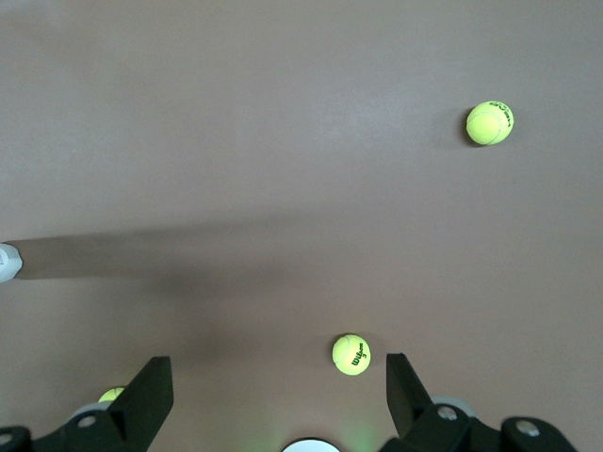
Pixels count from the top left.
From the surface at (381, 362) to the surface at (207, 430) it is thirty-eight centimetres.
Between the surface at (538, 172) and the surface at (244, 375), the lens is nearest to the surface at (538, 172).
The distance separating the surface at (515, 275) and the surface at (391, 85) is roughly forty centimetres.
